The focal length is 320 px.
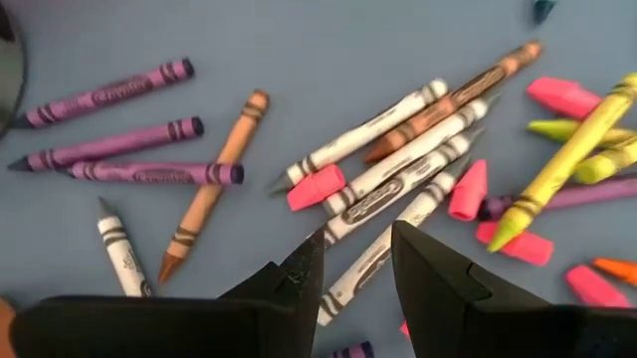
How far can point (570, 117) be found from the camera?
0.441 feet

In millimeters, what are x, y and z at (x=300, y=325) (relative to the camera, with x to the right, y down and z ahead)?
(-4, 28, 63)

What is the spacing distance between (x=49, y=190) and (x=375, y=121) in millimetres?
152

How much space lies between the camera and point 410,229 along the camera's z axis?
99 mm

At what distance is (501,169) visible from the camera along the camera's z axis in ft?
0.441

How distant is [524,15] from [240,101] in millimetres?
138

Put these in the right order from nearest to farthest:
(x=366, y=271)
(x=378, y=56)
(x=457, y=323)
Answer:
1. (x=457, y=323)
2. (x=366, y=271)
3. (x=378, y=56)

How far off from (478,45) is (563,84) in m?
0.039

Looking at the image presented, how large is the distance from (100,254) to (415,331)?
0.134m

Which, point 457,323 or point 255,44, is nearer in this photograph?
point 457,323

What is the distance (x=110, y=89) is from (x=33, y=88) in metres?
0.047

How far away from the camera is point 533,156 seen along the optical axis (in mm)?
135

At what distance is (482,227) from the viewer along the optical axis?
0.127 meters

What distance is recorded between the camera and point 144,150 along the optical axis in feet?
0.486

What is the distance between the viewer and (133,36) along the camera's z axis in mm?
162

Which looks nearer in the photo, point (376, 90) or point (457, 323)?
point (457, 323)

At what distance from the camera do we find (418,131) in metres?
0.135

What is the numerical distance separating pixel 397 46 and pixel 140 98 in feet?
0.410

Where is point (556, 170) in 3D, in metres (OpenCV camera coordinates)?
(0.087, -0.004, 0.118)

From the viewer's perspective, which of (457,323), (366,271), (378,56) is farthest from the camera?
(378,56)

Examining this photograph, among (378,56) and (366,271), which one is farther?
(378,56)

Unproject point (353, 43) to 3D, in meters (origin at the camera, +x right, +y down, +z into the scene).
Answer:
(0.015, -0.066, 0.152)

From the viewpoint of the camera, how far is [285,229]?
136mm
